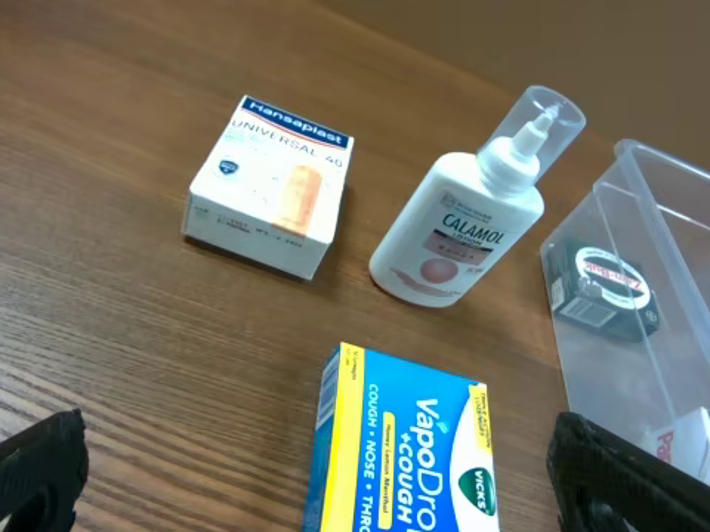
How much greater is the camera distance to point <654, 34> than to point <658, 396>? Measure in millimetres.
About 287mm.
How much greater is the camera distance to point <398, 355> than to point <453, 454>? Measure in millimetres.
About 63mm.
How much greater is the camera distance to point <238, 371> than to point <167, 478>? Measure in millimetres.
About 41mm.
I need to know if point <264, 433> is closer than 150mm to the camera. Reply YES or NO.
NO
Distance, point <167, 478> to point <654, 34>? Measure in millimetres.
Around 616mm, point to point.
How far is point <398, 355> located from point <264, 433>? Measure in millimetres.
Around 93mm, point to point.
From point <238, 371>, how far is point <453, 454>? Measure in millimetres.
~106mm
